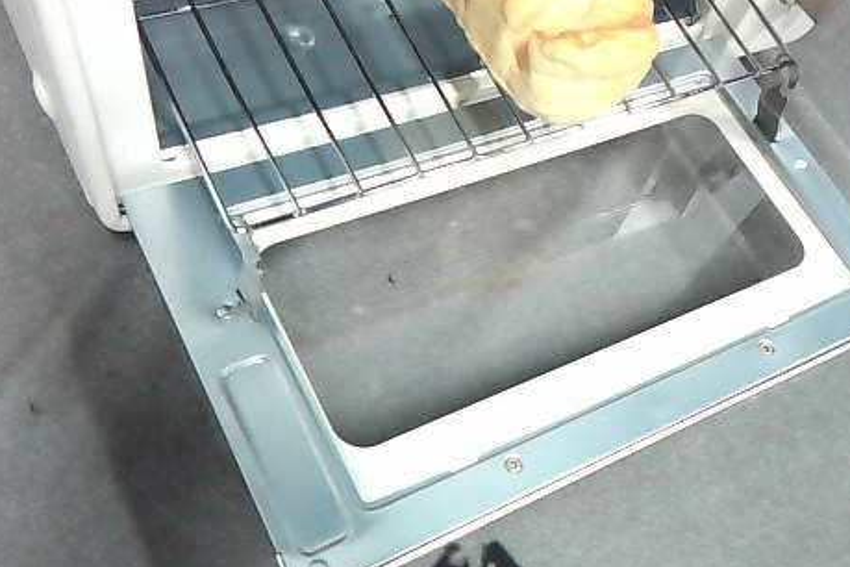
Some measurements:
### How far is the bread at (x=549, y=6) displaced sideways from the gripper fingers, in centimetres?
right by 2.5 centimetres

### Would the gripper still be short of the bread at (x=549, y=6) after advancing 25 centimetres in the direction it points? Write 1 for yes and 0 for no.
0

